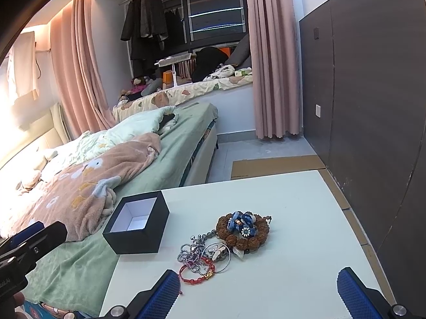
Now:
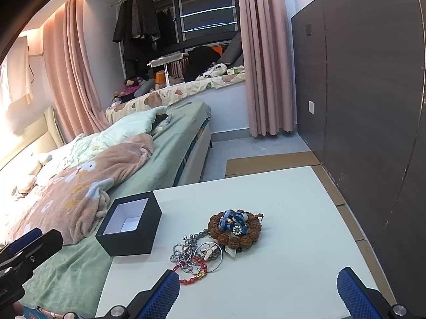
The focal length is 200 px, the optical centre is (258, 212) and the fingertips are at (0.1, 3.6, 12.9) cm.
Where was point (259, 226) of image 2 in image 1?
[267, 228]
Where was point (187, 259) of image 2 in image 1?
[195, 259]
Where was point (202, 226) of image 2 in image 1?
[210, 227]
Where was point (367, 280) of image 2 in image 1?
[369, 281]
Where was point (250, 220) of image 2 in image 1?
[258, 222]
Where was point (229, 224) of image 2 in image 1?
[238, 226]
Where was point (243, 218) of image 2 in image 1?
[252, 220]
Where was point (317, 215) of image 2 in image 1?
[323, 219]
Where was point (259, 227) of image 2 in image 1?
[267, 229]
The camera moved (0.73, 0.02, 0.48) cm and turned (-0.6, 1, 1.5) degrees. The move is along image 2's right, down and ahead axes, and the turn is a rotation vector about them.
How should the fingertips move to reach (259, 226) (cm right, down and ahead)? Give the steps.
Same point in image 1: (267, 228)
Lens distortion: small
With the camera's turn undone = (267, 228) rotated by (0.6, -1, -1.5) degrees = (264, 226)
Shift in x = 264 - 259 = 5 px, too small to triangulate
Depth: about 31.9 cm
Right of the camera = (x - centre x) * depth / focal length = (259 - 258) * 31.9 / 200 = 0.2 cm
Down from the camera = (y - centre y) * depth / focal length = (226 - 212) * 31.9 / 200 = 2.2 cm
Offset = (right, down, depth) - fingertips = (0.2, 2.2, 31.9) - (0.1, 3.6, 12.9) = (0.1, -1.4, 19.0) cm
Would the fingertips close on that exact spot? no
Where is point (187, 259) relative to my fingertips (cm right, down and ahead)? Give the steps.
Same point in image 1: (195, 259)
Lens distortion: small
With the camera's turn undone = (195, 259) rotated by (0.6, -1, -1.5) degrees = (193, 259)
Shift in x = 193 - 187 = 6 px, too small to triangulate
Depth: about 30.4 cm
Right of the camera: about -11.5 cm
Down from the camera: about 7.6 cm
Offset = (right, down, depth) - fingertips = (-11.5, 7.6, 30.4) - (0.1, 3.6, 12.9) = (-11.6, 4.0, 17.5) cm
Would the fingertips close on that exact spot? no
